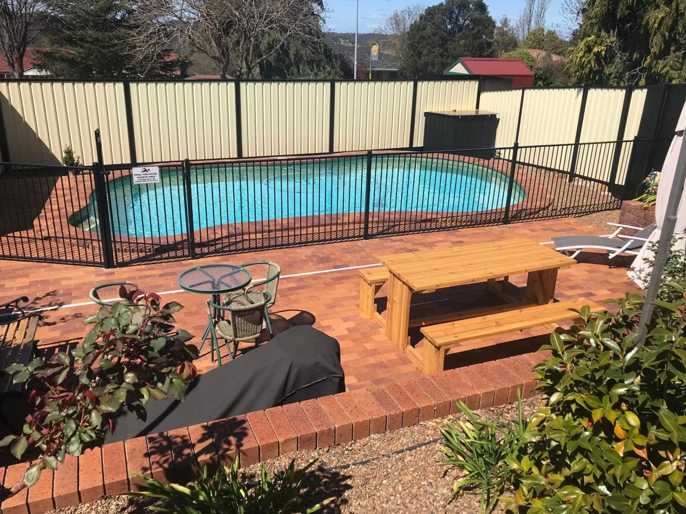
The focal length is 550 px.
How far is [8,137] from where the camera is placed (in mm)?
12877

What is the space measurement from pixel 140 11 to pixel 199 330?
22.5m

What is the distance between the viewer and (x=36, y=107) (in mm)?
12812

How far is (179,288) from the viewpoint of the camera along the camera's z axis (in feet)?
21.7

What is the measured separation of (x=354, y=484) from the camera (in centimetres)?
277

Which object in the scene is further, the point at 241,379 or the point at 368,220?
the point at 368,220

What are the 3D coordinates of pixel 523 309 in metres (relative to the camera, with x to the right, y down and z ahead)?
(1.69, 0.49, 5.15)

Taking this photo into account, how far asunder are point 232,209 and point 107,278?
6.65 m

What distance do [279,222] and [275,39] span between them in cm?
2460

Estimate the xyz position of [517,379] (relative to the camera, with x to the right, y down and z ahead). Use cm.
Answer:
(112, 79, 353)

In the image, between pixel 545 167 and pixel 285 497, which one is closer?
pixel 285 497

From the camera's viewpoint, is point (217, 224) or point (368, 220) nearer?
point (368, 220)

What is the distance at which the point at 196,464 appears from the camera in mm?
2656

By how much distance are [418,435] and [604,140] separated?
11521 millimetres

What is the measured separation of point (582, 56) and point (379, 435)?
19834 mm

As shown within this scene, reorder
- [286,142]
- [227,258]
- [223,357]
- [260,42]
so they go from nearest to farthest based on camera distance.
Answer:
[223,357] < [227,258] < [286,142] < [260,42]

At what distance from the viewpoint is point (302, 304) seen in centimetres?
624

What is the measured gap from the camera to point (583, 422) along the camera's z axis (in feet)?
7.89

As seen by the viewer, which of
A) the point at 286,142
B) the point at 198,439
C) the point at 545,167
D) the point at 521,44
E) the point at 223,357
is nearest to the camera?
the point at 198,439

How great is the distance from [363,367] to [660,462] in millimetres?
2901

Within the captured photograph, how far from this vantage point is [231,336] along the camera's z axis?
4740mm

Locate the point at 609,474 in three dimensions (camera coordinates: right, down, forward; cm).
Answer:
(104, 85, 215)

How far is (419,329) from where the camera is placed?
211 inches
